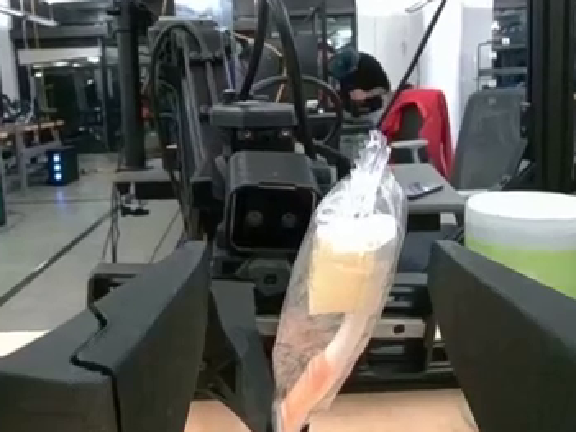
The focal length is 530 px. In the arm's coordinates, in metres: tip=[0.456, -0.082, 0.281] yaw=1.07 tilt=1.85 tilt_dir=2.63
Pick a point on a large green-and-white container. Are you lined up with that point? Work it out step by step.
Large green-and-white container: pixel (529, 227)
Going straight down, the gripper lands at: (317, 259)
Gap right in the image ≈ 0.201 m
Gap up in the image ≈ 0.329 m
Image right, in the arm's axes = (cos(yaw), sin(yaw)) = (cos(1.07), sin(1.07)) = (0.480, 0.877)
Image up, in the arm's axes = (-sin(yaw), cos(yaw)) = (-0.877, 0.480)
Move = gap right · image right + gap up · image up = 0.201 · (0.480, 0.877) + 0.329 · (-0.877, 0.480) = (-0.192, 0.334) m
Target = tip + move = (0.456, -0.082) + (-0.192, 0.334) = (0.264, 0.252) m
Distance to move = √((-0.192)² + 0.334²) = 0.385 m
Lined up (within 0.02 m)? 0.385 ≥ 0.02, so no
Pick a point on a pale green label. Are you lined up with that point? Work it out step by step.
Pale green label: pixel (562, 268)
Going straight down, the gripper lands at: (317, 259)
Gap right in the image ≈ 0.225 m
Gap up in the image ≈ 0.324 m
Image right, in the arm's axes = (cos(yaw), sin(yaw)) = (cos(1.07), sin(1.07)) = (0.480, 0.877)
Image up, in the arm's axes = (-sin(yaw), cos(yaw)) = (-0.877, 0.480)
Move = gap right · image right + gap up · image up = 0.225 · (0.480, 0.877) + 0.324 · (-0.877, 0.480) = (-0.176, 0.353) m
Target = tip + move = (0.456, -0.082) + (-0.176, 0.353) = (0.280, 0.271) m
Distance to move = √((-0.176)² + 0.353²) = 0.394 m
Lined up (within 0.02 m)? 0.394 ≥ 0.02, so no
